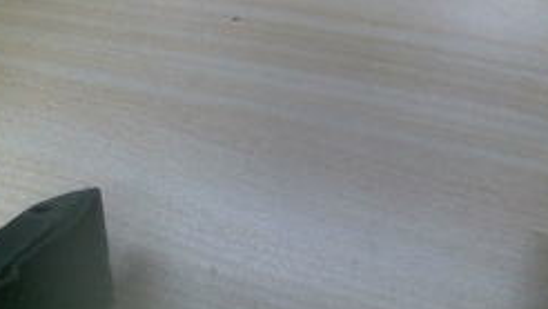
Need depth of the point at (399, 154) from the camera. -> 11.1 cm
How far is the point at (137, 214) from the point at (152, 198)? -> 0.5 cm
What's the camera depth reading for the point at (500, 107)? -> 11.5 cm
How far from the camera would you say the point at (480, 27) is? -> 12.8 cm
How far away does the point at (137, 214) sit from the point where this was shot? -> 10.7 cm
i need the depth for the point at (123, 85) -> 12.5 cm
